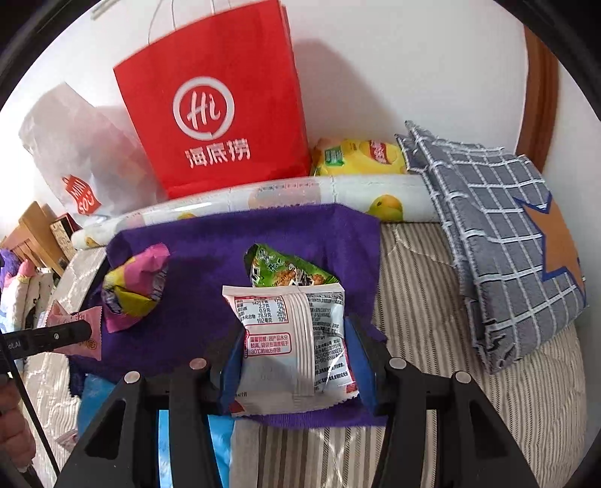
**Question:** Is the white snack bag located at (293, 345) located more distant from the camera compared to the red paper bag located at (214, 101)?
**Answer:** No

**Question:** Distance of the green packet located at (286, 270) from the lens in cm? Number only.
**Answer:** 18.6

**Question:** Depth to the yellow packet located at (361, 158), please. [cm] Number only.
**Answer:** 29.8

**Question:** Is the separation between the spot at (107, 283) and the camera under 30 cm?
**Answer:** Yes

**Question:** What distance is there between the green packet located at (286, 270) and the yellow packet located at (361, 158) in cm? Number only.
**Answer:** 21.6

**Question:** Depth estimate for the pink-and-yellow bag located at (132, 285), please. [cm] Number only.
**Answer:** 18.3

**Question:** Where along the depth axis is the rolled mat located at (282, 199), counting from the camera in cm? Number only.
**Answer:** 25.5

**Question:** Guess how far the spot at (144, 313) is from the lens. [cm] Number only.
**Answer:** 19.2

